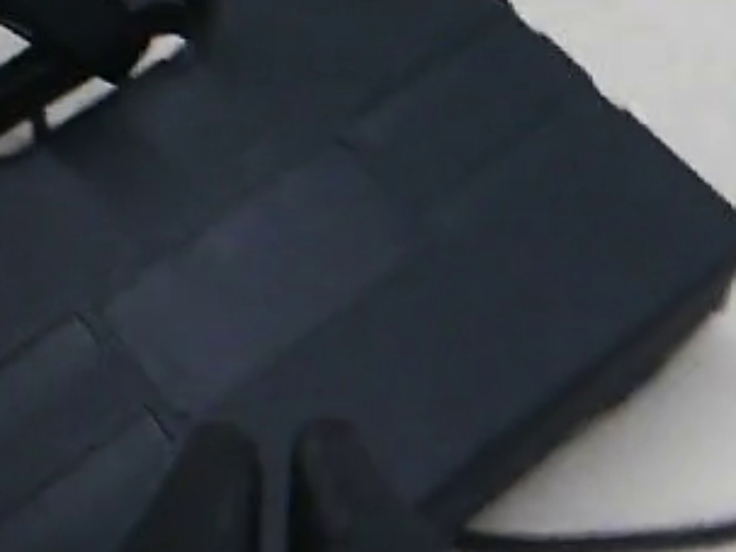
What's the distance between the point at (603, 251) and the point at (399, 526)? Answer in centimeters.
approx. 28.1 centimeters
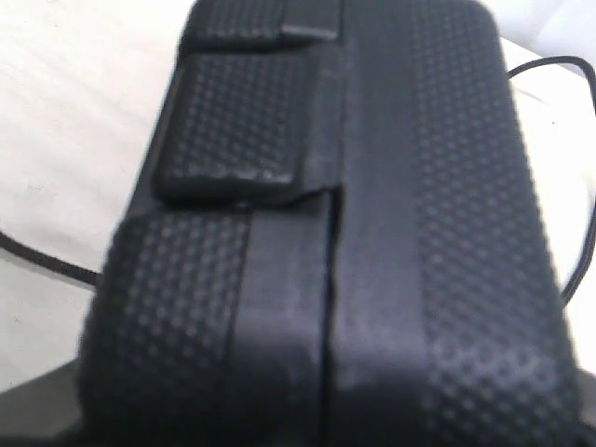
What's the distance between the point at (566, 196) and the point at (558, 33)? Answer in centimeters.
approx. 20.1 centimeters
